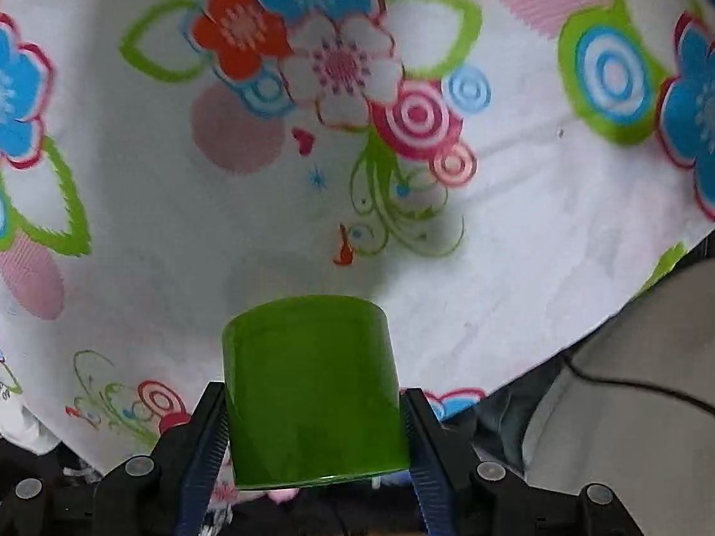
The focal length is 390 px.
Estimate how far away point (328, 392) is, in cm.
9.3
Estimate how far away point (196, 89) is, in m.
0.126
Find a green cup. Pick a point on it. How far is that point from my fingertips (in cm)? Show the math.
Where the fingertips would meet: at (310, 393), depth ≈ 13.1 cm
Green cup: at (309, 365), depth ≈ 9.5 cm
Forward = object depth - fingertip depth = 9.5 - 13.1 = -3.6 cm
Right of the fingertips ≈ 0.0 cm
Down from the fingertips ≈ -1.7 cm
Straight-line distance = √(forward² + right² + down²) = √((-3.6)² + 0.0² + (-1.7)²) = 4.0 cm
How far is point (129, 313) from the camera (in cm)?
18.3
